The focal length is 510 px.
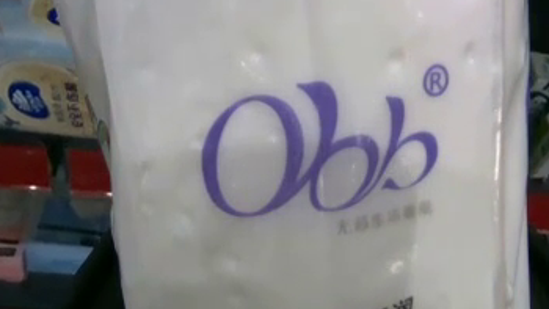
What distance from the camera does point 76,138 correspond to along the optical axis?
15.99 inches

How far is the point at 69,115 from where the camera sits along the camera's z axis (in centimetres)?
38.2

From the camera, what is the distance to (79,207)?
2.582 feet

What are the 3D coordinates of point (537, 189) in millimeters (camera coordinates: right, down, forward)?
(239, 33, 476)

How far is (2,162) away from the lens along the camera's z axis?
41.3 cm

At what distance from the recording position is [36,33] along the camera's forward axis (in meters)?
0.340

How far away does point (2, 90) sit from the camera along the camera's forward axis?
365mm

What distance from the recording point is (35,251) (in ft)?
2.458

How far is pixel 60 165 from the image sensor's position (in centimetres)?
42.6

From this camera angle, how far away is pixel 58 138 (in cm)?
40.9
